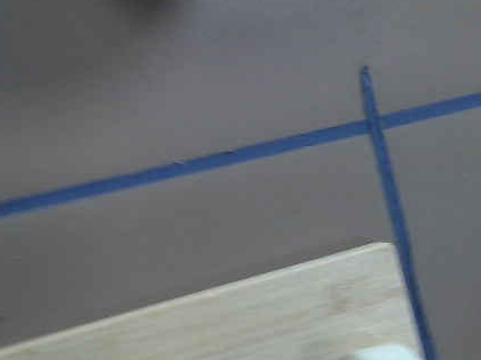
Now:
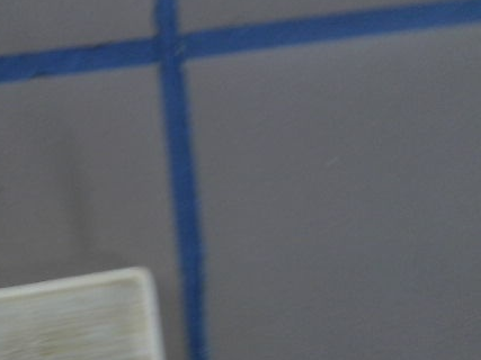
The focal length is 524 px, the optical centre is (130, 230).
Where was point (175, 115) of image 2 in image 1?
[383, 159]
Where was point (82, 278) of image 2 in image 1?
[356, 250]
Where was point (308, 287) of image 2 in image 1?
[464, 241]
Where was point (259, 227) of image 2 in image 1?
[435, 213]
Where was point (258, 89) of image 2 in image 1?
[422, 140]
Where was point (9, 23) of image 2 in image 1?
[292, 120]
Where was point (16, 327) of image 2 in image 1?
[330, 280]
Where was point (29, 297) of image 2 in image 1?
[334, 263]
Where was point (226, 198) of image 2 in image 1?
[416, 199]
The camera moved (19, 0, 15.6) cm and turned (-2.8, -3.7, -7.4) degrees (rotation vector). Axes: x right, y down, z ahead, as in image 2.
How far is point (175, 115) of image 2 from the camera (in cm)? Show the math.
In image 1: (383, 159)
Lens distortion: small
Corrected for the turn = (383, 159) rotated by (2.8, 3.7, 7.4) degrees = (437, 167)
Parallax in x = 437 - 175 = 262 px
Pixels from centre = 437 - 130 = 307 px
Depth = (focal length * move right - pixels from centre * move ahead) / parallax = (524 * 19 - 307 * 15.6) / 262 = (9956 - 4789.2) / 262 = 5166.8 / 262 = 19.7 cm
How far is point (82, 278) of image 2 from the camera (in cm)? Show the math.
In image 1: (356, 250)
Lens distortion: small
Corrected for the turn = (356, 250) rotated by (2.8, 3.7, 7.4) degrees = (394, 257)
Parallax in x = 394 - 82 = 312 px
Pixels from centre = 394 - 130 = 264 px
Depth = (focal length * move right - pixels from centre * move ahead) / parallax = (524 * 19 - 264 * 15.6) / 312 = (9956 - 4118.4) / 312 = 5837.6 / 312 = 18.7 cm
